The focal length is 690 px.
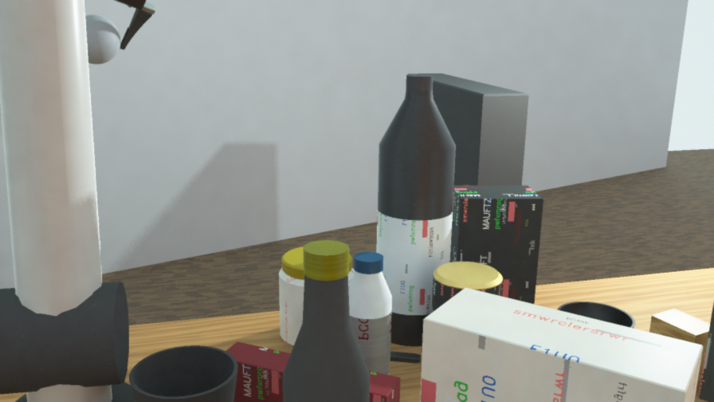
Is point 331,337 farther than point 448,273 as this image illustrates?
No

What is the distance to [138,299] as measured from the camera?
9.103 feet

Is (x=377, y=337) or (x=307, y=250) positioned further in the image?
(x=377, y=337)

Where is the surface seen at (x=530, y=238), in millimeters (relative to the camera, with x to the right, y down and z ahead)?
(213, 46, 844)

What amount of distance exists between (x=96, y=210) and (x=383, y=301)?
0.284 m

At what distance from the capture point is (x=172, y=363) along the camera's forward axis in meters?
0.606

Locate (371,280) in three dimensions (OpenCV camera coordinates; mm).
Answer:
(15, 79, 684)

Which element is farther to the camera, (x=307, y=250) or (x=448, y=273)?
(x=448, y=273)

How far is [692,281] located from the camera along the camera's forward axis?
1.018 metres

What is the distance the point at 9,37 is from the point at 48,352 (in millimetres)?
251

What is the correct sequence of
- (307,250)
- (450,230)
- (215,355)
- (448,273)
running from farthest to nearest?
(450,230), (448,273), (215,355), (307,250)

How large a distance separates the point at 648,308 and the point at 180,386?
2.069 feet

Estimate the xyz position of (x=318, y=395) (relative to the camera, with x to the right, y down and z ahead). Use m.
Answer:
(-0.025, 0.125, 0.444)

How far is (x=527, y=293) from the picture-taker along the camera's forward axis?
2.834 ft

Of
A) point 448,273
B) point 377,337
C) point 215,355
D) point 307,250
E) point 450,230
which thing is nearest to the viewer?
point 307,250

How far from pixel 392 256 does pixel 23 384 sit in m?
0.397

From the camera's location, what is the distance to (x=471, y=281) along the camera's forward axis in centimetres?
71.6

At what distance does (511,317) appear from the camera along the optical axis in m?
0.434

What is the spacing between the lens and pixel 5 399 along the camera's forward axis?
69.0cm

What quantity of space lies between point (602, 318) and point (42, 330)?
635 mm

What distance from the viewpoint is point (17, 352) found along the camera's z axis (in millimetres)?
549

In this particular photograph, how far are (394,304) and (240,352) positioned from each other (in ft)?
0.653

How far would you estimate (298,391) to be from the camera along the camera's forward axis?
0.449m
